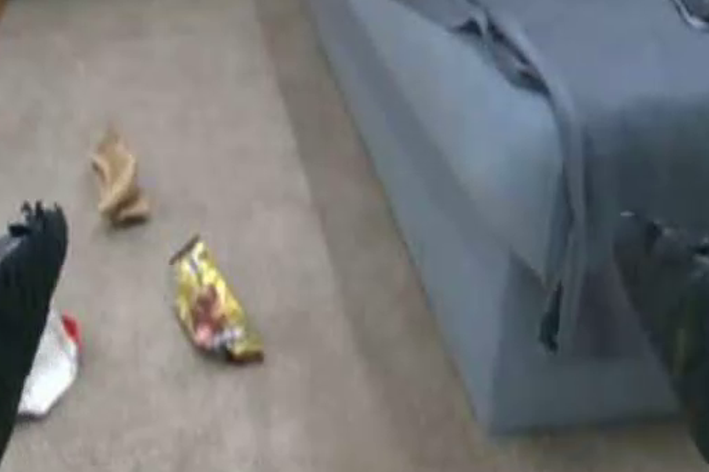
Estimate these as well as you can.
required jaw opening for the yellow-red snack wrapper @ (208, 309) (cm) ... 7.2
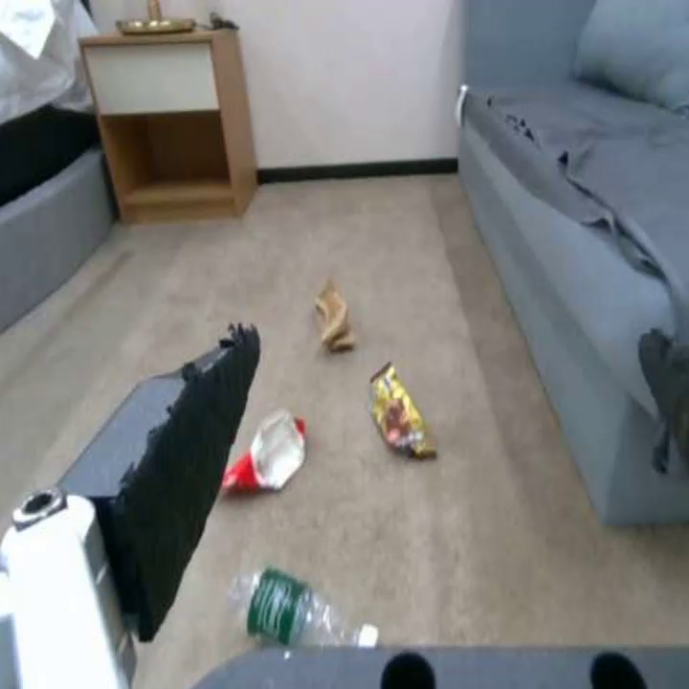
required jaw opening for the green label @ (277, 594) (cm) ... 5.3
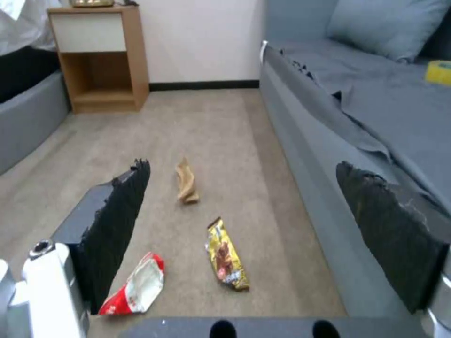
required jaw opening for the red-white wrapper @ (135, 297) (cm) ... 7.6
